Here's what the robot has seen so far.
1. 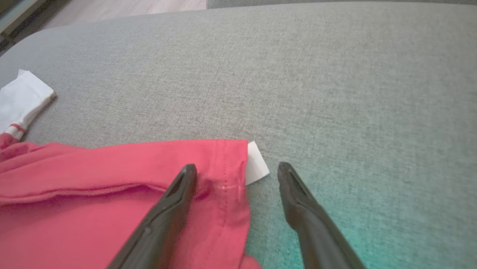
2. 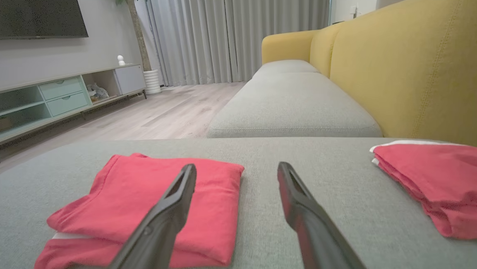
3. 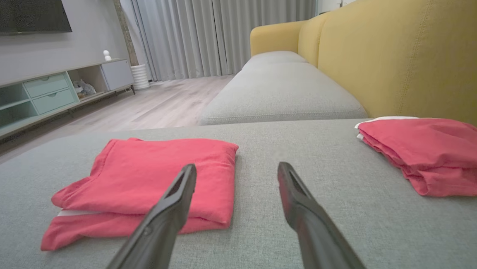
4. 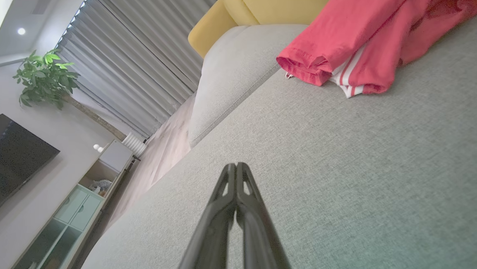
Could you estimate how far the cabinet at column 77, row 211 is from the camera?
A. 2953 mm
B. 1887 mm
B
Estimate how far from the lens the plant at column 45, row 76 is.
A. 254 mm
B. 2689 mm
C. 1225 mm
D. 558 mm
B
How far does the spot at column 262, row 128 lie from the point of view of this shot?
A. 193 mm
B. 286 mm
B
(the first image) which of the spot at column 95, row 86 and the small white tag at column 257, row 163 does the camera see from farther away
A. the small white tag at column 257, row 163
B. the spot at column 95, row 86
B
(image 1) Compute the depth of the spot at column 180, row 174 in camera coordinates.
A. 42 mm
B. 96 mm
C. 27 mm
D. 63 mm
B
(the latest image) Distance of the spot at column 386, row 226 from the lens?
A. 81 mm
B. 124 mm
B
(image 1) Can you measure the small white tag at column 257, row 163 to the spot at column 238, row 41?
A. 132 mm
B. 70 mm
A
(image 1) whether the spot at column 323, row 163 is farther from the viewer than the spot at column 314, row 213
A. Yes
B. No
A
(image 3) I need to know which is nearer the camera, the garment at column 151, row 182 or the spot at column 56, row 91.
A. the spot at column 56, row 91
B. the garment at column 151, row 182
B
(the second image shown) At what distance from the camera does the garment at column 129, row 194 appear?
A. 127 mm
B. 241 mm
B
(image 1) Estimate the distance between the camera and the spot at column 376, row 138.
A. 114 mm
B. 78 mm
A
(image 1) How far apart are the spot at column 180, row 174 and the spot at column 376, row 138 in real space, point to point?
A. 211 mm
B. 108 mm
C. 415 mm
B
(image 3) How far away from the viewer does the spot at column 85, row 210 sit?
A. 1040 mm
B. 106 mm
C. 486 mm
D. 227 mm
D
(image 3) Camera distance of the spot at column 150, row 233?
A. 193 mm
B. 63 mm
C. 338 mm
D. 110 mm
B
